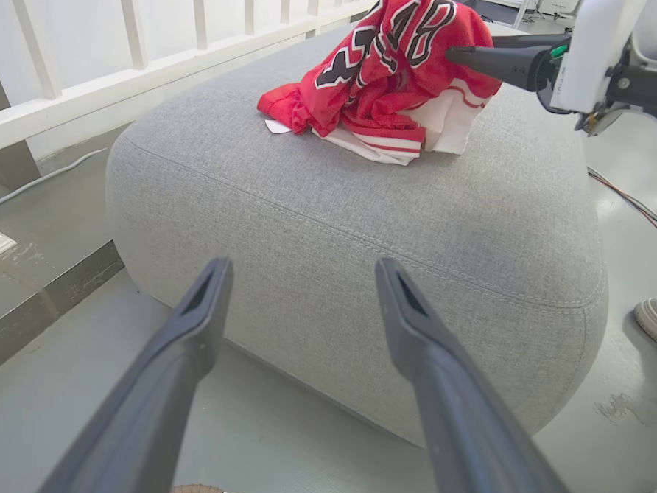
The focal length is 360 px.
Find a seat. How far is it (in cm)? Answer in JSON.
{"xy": [351, 216], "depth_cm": 31.6}
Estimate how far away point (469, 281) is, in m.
0.286
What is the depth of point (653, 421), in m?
0.544
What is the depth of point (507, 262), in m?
0.287
